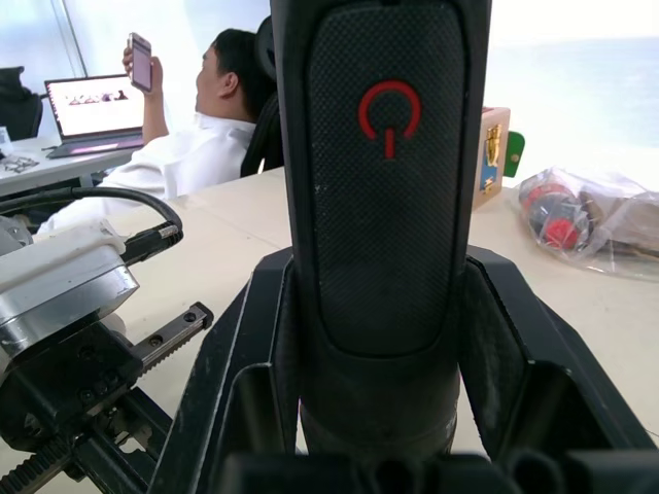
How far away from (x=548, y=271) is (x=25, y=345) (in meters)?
0.407

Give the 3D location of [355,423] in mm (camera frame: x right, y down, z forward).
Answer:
(6, 38, 84)

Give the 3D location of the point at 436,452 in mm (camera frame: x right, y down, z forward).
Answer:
(25, 49, 93)

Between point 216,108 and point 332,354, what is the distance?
0.975 metres

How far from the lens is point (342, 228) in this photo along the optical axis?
0.068 m

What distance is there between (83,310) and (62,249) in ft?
0.066

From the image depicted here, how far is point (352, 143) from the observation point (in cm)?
6.3

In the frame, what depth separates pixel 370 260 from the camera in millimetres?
70

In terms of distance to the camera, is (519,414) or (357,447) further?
(357,447)

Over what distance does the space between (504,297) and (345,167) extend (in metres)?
0.034

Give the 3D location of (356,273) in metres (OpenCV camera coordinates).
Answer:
(0.005, 0.005, 0.071)

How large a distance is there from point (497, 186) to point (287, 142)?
23.50 inches

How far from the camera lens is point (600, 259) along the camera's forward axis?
0.390 meters

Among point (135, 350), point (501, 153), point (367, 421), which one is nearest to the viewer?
point (367, 421)

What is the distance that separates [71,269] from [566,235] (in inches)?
16.89

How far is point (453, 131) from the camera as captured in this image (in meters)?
0.064

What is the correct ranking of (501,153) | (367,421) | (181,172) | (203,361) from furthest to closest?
(181,172), (501,153), (367,421), (203,361)

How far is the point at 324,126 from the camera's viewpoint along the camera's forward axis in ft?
0.206

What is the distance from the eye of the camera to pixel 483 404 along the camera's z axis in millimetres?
69

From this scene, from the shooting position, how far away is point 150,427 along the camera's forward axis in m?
0.162

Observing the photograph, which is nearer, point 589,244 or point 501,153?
point 589,244

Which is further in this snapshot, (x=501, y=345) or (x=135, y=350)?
(x=135, y=350)

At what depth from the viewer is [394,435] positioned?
0.277 feet
